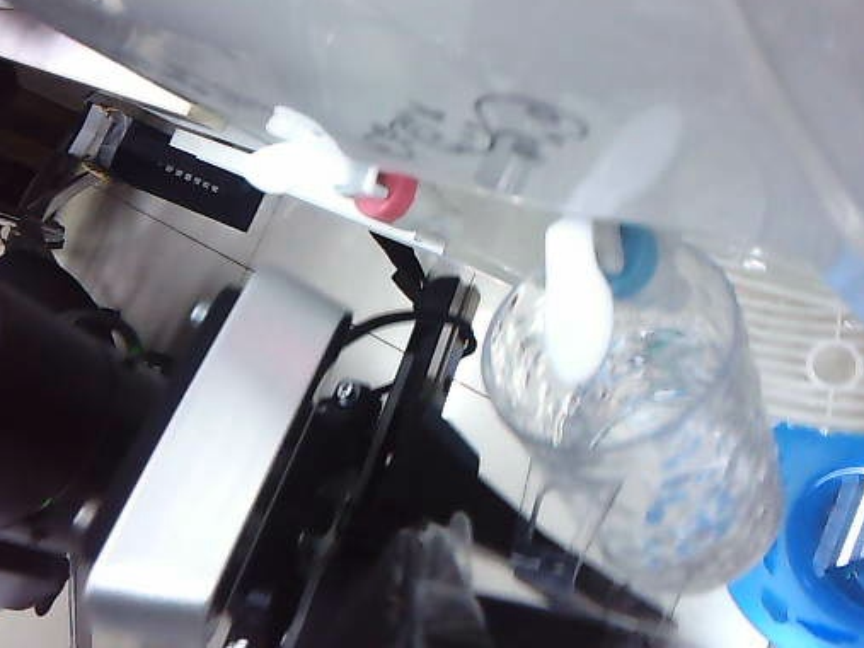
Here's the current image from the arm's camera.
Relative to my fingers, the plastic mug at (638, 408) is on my right.
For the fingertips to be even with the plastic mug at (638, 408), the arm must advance 89 mm.
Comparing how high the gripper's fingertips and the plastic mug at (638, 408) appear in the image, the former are lower.
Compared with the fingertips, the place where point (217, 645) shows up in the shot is lower.
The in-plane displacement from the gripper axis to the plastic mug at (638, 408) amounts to 47 mm right and 64 mm down.
